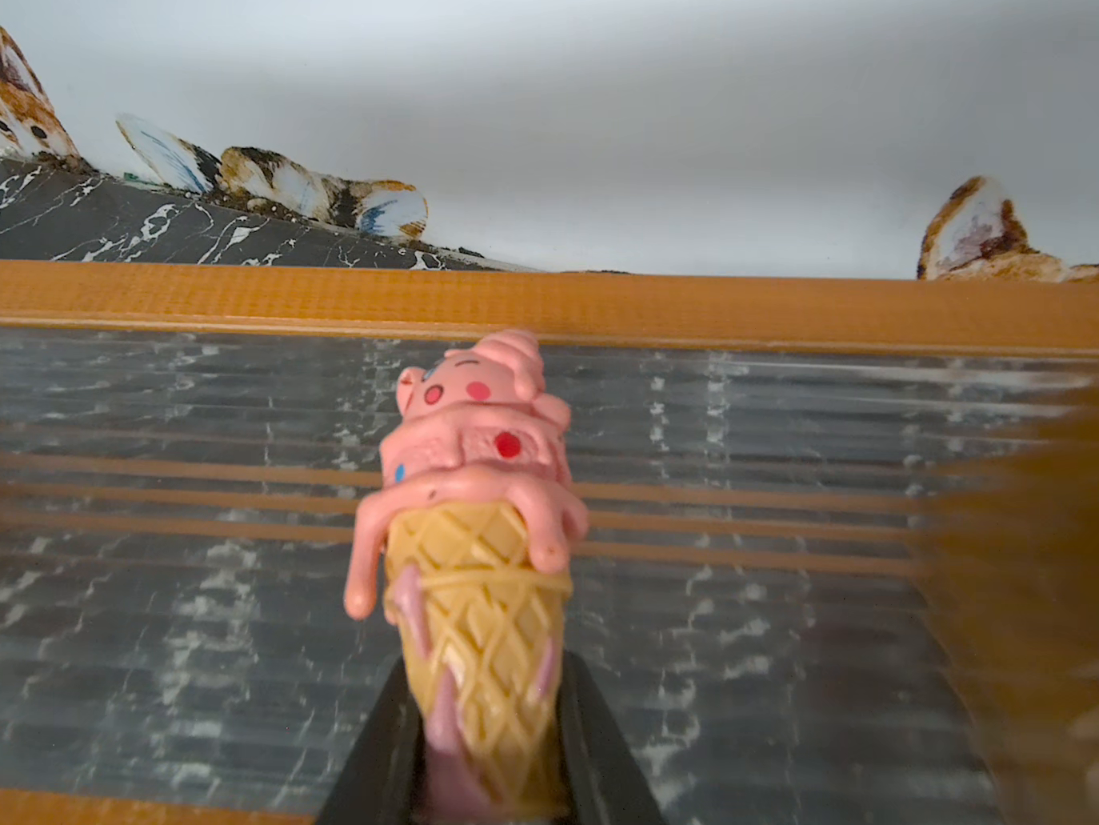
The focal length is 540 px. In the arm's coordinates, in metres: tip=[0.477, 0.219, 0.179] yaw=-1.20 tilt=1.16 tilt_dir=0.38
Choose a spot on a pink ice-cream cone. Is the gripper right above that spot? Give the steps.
Pink ice-cream cone: pixel (479, 551)
Spot straight below the gripper: (496, 680)
Offset right in the picture ≈ -0.001 m
Offset up in the picture ≈ 0.009 m
Picture right, in the arm's axes = (cos(yaw), sin(yaw)) = (cos(-1.20), sin(-1.20)) = (0.362, -0.932)
Picture up, in the arm's axes = (-sin(yaw), cos(yaw)) = (0.932, 0.362)
Move = offset right * picture right + offset up * picture up = -0.001 * (0.362, -0.932) + 0.009 * (0.932, 0.362) = (0.008, 0.004) m
Target = tip + move = (0.477, 0.219) + (0.008, 0.004) = (0.485, 0.223) m
Length of the move = sqrt(0.008^2 + 0.004^2) = 0.009 m
Lined up (within 0.02 m)? 0.009 < 0.02, so yes
